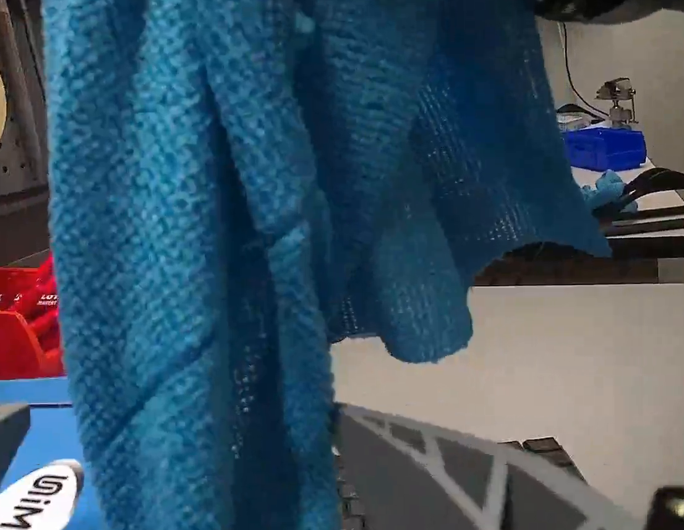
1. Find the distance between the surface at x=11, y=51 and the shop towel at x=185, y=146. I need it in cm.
roughly 58.8 centimetres
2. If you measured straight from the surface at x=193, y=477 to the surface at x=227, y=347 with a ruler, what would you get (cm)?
roughly 2.3 centimetres
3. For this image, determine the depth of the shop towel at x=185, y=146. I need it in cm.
roughly 9.4 centimetres
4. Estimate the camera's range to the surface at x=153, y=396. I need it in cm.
roughly 10.1 centimetres
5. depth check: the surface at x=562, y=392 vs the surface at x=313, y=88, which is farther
the surface at x=562, y=392
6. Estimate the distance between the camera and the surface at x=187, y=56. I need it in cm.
roughly 9.3 centimetres
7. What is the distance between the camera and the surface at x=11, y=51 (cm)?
roughly 55.2 centimetres
